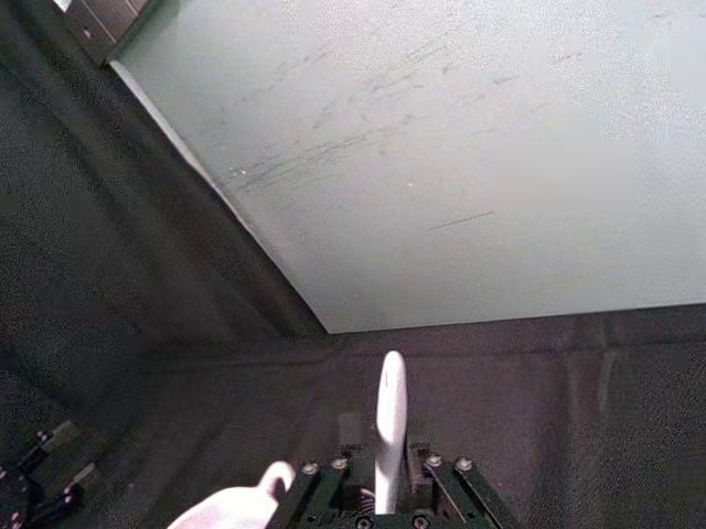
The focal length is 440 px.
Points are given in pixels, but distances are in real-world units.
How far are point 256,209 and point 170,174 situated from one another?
0.18 metres

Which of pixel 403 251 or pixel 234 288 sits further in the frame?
pixel 234 288

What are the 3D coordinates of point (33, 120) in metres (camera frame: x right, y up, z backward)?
(-0.570, 0.260, -0.771)

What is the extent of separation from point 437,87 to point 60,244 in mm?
727

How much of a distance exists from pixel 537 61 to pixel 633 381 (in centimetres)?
40.7

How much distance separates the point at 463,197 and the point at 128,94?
66.2 centimetres

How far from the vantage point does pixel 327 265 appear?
94.3 centimetres

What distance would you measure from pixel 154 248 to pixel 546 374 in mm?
803

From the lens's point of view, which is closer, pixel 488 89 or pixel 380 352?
pixel 380 352

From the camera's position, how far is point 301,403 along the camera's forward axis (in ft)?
1.56

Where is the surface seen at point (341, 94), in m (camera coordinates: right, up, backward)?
(-0.016, 0.264, -0.668)

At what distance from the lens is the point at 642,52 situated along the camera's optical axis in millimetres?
480

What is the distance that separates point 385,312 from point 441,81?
51.7 centimetres

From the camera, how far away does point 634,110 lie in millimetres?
519

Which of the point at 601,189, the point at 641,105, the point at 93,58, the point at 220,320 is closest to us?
the point at 641,105

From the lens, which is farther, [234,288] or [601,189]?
[234,288]

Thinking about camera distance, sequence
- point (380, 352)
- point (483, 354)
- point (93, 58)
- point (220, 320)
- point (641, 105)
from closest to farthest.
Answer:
point (483, 354)
point (380, 352)
point (641, 105)
point (93, 58)
point (220, 320)

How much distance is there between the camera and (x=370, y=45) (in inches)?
23.70

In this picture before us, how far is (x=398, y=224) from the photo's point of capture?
785mm

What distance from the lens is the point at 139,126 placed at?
83.8 cm

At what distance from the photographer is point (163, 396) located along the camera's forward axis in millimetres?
684

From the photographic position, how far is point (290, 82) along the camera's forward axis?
69.1cm

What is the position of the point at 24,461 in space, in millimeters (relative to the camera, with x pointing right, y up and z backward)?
(-331, -199, -436)
